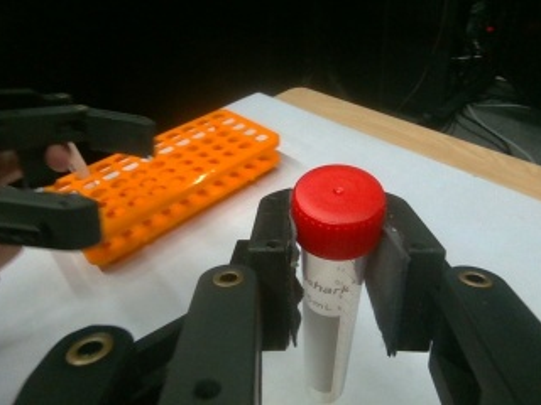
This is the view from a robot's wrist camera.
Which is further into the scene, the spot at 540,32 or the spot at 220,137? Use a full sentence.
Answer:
Between the spot at 540,32 and the spot at 220,137, the more distant from the lens is the spot at 540,32.
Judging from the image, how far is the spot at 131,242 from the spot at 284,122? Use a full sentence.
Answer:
Measured in 3D, the distance from the spot at 131,242 to the spot at 284,122 is 29.5 cm.
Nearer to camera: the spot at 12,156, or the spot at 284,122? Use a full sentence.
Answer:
Of the spot at 284,122 and the spot at 12,156, the one nearer the lens is the spot at 12,156.
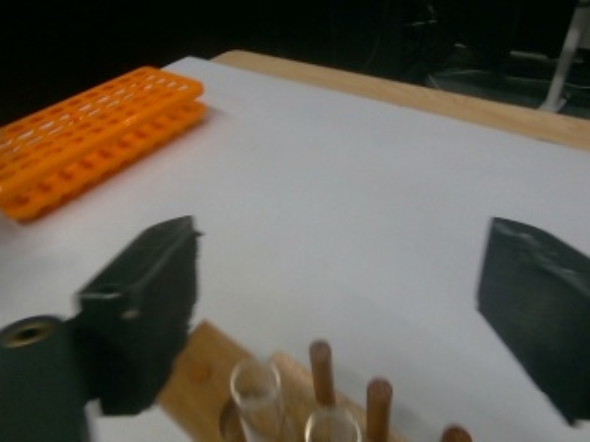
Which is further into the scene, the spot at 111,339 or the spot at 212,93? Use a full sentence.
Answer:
Between the spot at 111,339 and the spot at 212,93, the more distant from the lens is the spot at 212,93.
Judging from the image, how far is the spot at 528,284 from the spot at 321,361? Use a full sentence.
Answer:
Measured in 3D, the distance from the spot at 528,284 to the spot at 321,361 is 10.9 cm.
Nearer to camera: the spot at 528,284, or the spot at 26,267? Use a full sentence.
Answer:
Of the spot at 26,267 and the spot at 528,284, the one nearer the lens is the spot at 528,284.
